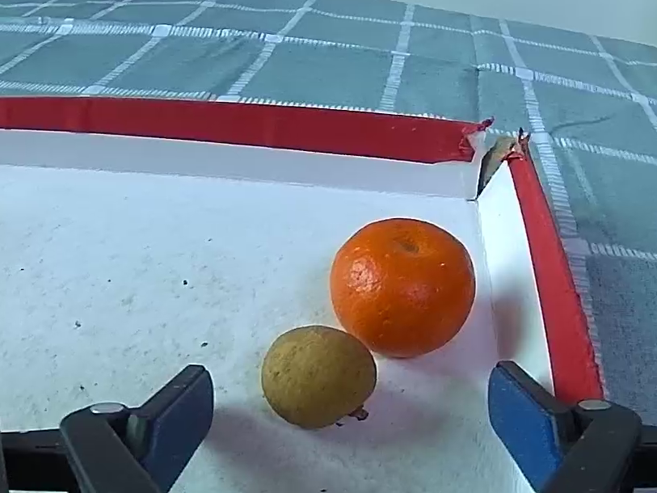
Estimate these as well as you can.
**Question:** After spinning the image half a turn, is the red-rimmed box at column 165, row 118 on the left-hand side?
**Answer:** no

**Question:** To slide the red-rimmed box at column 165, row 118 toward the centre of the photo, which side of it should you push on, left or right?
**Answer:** left

